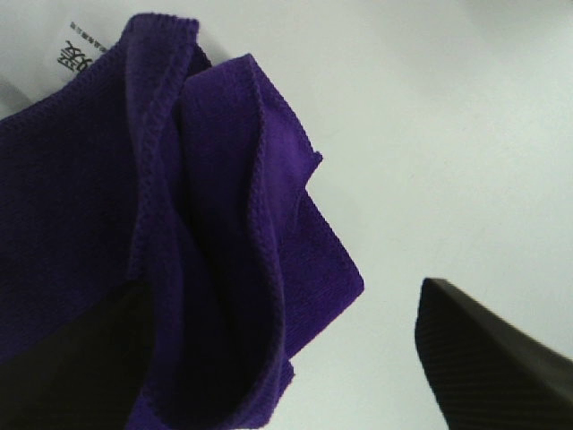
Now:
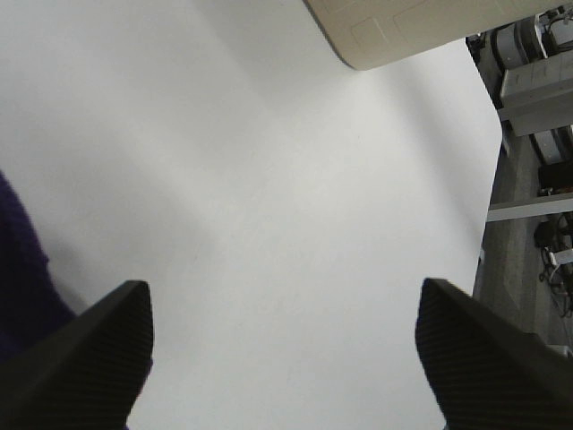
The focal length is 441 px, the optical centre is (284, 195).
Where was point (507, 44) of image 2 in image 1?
out of view
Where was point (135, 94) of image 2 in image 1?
[371, 32]
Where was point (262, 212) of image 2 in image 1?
[470, 143]
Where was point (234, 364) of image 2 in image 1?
[434, 270]
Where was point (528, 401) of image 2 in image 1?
on the gripper
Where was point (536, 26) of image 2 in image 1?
out of view
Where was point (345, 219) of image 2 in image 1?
[554, 158]
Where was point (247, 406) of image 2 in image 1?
hidden
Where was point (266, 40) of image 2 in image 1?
out of view
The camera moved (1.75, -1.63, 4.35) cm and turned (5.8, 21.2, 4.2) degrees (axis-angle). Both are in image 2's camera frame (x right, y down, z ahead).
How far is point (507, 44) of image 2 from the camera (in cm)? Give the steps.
Same point in image 1: out of view, so can't triangulate
Estimated depth ≈ 294.3 cm
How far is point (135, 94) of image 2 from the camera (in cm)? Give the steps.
Same point in image 1: (371, 32)
Lens distortion: small
Corrected for the turn = (371, 32) rotated by (-5.8, -21.2, -4.2) degrees = (196, 82)
Parallax in x = 196 - 135 = 61 px
Pixels from centre = 196 - 284 = -88 px
Depth = (focal length * move right - pixels from centre * move ahead) / parallax = (441 * 1.75 - (-88) * 4.35) / 61 = (771.75 - (-382.8)) / 61 = 1154.55 / 61 = 18.9 cm
